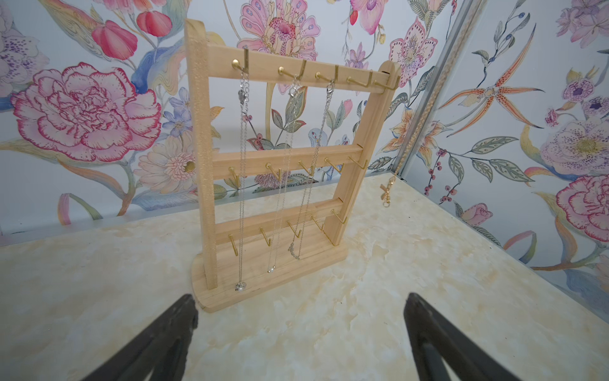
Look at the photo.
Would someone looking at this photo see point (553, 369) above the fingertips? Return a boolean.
false

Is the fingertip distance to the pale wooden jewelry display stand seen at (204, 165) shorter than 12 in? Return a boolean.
true

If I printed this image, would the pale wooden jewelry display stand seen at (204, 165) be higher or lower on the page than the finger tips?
higher

